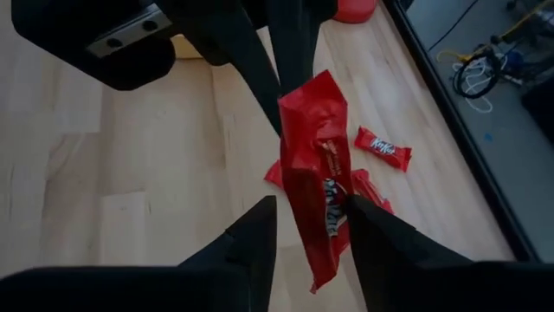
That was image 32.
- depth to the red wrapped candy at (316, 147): 9 cm
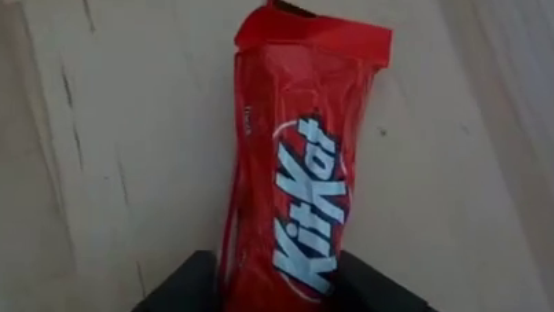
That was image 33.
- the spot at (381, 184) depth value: 11 cm
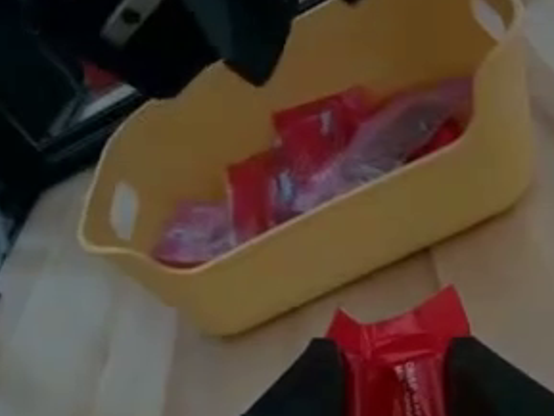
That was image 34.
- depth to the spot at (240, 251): 26 cm
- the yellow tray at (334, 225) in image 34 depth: 26 cm
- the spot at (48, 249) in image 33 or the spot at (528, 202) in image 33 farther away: The spot at (528, 202) in image 33
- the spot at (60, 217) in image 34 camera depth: 54 cm
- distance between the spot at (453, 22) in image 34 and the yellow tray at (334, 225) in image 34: 14 cm
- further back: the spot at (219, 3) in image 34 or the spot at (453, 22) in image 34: The spot at (453, 22) in image 34
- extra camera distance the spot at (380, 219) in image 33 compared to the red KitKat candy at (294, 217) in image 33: 2 cm
